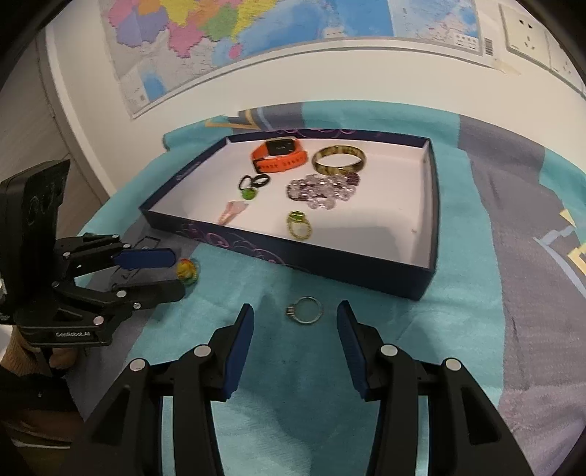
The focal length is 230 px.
Find the depth of the dark blue tray at 366,273. Roughly is fine. Reply in plain English.
From the lens, the dark blue tray at 366,273 is about 5 in away.

Find the depth of the yellow pendant at 188,271. Roughly is fine. Reply in plain English.
From the lens, the yellow pendant at 188,271 is about 7 in away.

Find the depth of point 214,295. Roughly is fine. Reply in plain English.
From the lens, point 214,295 is about 6 in away.

